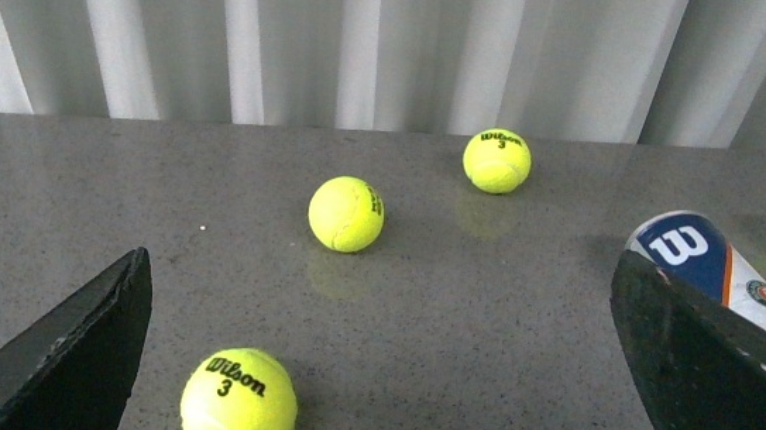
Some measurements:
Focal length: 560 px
If the gripper shifted slightly left, as seen from its camera, would its distance to the can at (679, 238) become smaller or larger?

Larger

Would a gripper starting at the left edge of the image have more or less risk of hitting the yellow ball at (239, 403) than one at the right edge?

More

To tow the can at (679, 238) toward the nearer side edge of the picture, do you pull it left?

No

With y measured upward from the image's bottom edge, is the y of the yellow ball at (239, 403) greater than the y of the can at (679, 238)?

No

